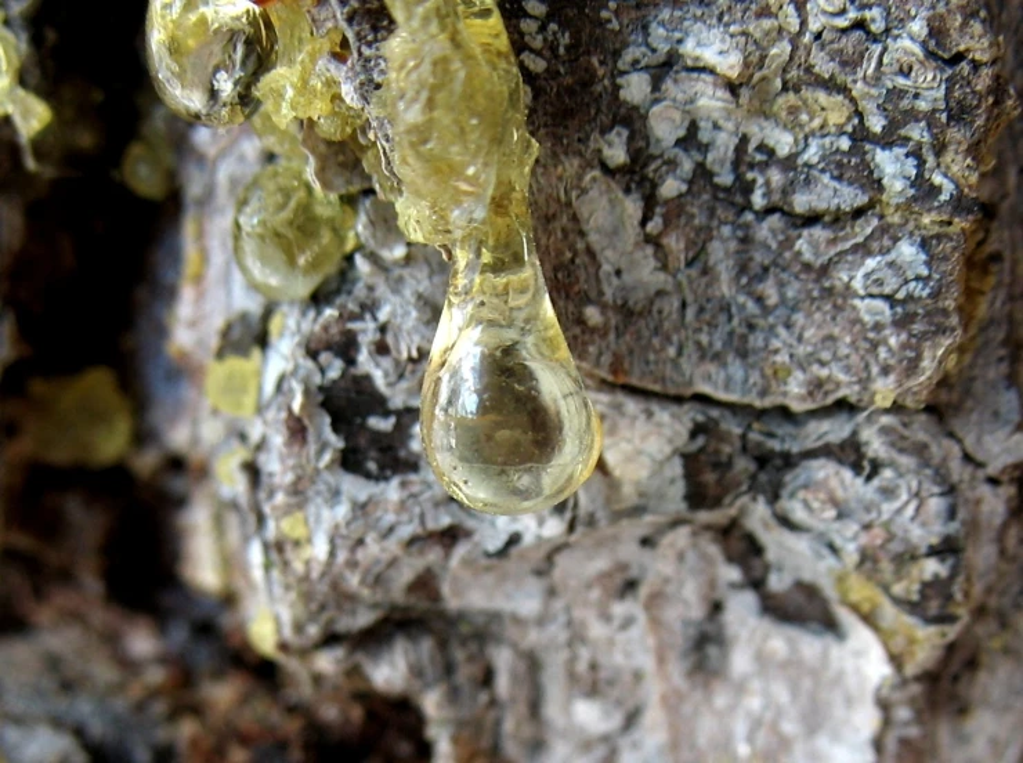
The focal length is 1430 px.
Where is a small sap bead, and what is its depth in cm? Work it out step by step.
Pixel: (505, 394)
Edges: (488, 259), (521, 513)
Size in pixels = sqrt((521 - 488)**2 + (513 - 259)**2) = 256 px
Physical size ~ 1.4 cm
Depth = focal length * physical size / size in pixels = 1430 * 1.4 / 256 = 7.8 cm
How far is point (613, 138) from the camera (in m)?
0.089
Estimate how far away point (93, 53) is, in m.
0.107
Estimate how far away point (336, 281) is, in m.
0.095
